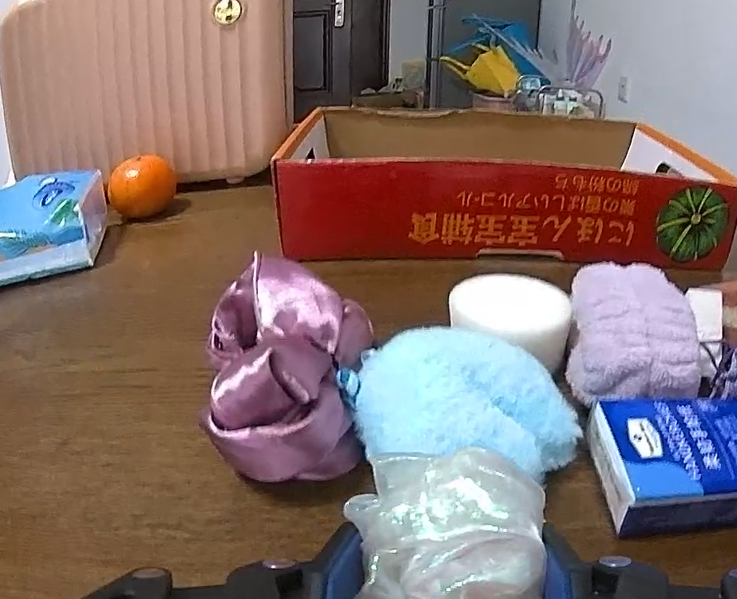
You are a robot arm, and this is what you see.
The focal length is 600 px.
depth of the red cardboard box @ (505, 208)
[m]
Its depth is about 0.380 m.
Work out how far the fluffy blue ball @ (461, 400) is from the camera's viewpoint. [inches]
Roughly 8.1 in.
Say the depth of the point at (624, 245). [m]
Estimated at 0.387 m.
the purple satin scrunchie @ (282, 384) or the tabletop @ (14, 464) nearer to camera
The purple satin scrunchie is closer.
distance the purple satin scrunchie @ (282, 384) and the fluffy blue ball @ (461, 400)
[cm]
About 6.3 cm apart.
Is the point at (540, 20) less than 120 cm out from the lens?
Nope.
